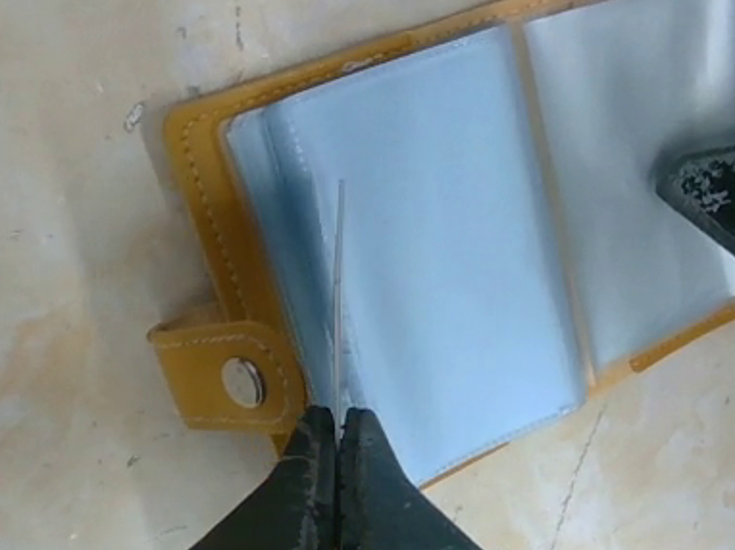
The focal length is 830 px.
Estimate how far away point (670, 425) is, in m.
0.241
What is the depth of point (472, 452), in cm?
20.0
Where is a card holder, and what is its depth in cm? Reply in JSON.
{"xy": [262, 125], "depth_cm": 16.7}
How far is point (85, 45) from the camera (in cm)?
15.8
